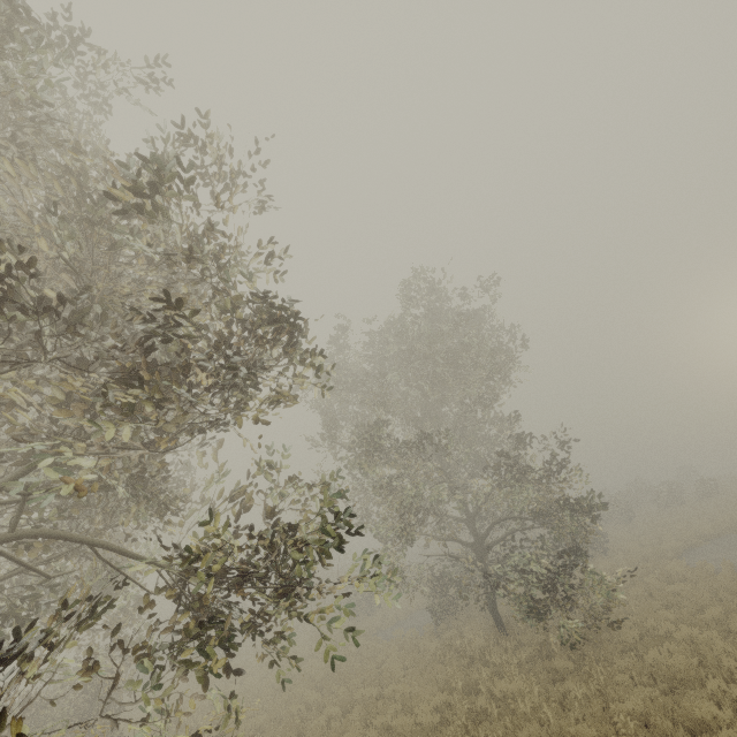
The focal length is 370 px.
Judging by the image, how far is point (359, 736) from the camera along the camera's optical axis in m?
10.4

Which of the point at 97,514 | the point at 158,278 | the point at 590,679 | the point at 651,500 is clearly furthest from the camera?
the point at 651,500

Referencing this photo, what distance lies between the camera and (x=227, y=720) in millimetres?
6375

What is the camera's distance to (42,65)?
13.6 feet

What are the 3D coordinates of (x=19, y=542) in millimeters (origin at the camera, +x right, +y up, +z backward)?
(-5405, -2698, -5699)

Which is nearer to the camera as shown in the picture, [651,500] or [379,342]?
[379,342]

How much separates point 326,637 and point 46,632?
2.95 metres

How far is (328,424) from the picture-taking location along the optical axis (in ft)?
53.1

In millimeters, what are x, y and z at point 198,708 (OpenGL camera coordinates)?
(-7454, -14934, -16172)

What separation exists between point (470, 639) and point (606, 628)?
5418 millimetres

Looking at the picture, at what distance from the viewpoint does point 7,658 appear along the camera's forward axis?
3.18 meters

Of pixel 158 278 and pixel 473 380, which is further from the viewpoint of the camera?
pixel 473 380

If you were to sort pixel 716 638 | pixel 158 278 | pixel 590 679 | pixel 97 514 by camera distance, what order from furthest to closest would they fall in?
pixel 716 638, pixel 590 679, pixel 158 278, pixel 97 514

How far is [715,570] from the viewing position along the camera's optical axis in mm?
16281

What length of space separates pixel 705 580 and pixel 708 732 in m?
9.35

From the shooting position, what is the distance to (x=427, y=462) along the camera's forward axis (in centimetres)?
1392

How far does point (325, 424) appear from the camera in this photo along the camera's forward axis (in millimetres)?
16188

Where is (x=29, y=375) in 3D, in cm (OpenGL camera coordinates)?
(-462, -10, -502)

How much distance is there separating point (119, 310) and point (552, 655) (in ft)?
53.1

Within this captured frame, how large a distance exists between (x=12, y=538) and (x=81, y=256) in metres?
3.95

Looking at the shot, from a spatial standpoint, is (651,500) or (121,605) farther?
(651,500)

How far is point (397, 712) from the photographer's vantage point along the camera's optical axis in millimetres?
11281
